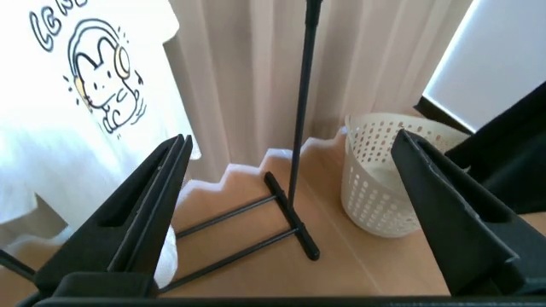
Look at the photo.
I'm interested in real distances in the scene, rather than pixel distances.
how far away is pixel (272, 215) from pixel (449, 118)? 41.7 inches
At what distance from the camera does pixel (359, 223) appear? 41.6 inches
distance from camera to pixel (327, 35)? 38.4 inches
